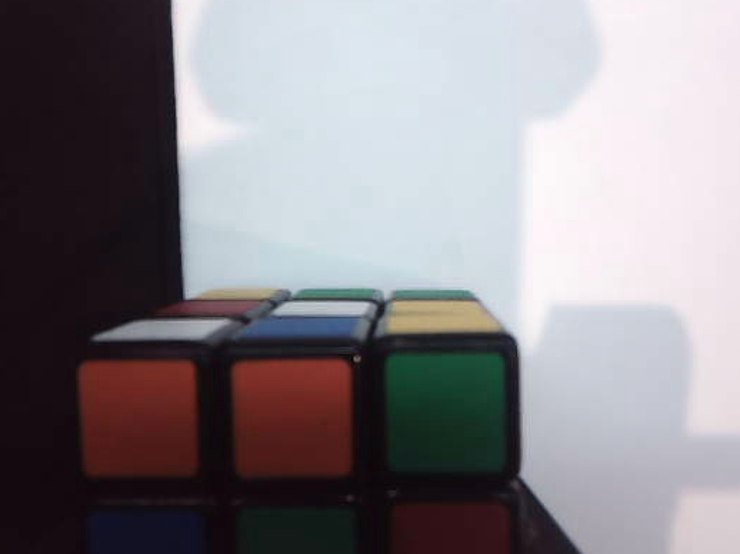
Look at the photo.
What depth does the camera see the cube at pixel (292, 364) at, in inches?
3.2 inches.
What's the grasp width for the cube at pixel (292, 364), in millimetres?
16 millimetres.
